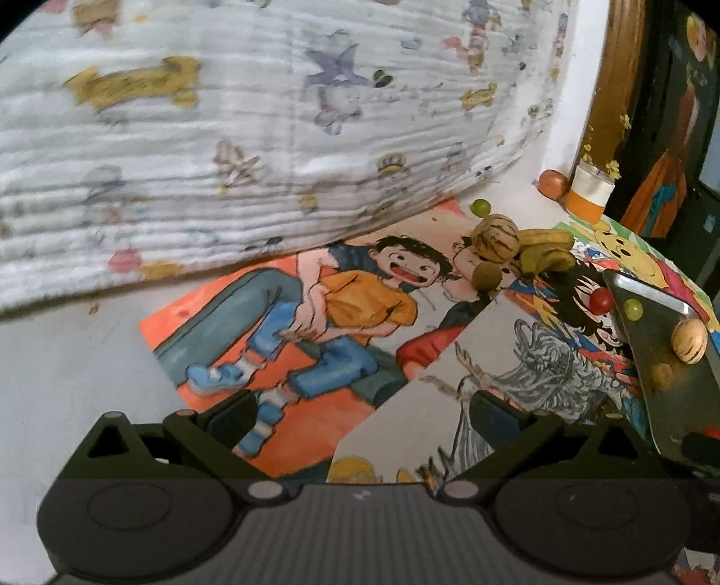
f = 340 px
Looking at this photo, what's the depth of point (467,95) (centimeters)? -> 26.7 centimeters
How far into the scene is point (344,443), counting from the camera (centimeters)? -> 16.3 centimeters
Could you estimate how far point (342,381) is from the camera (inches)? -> 7.8 inches
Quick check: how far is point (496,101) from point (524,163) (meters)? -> 0.272 meters
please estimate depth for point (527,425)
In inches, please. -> 3.7 inches
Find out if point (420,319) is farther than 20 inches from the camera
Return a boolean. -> false
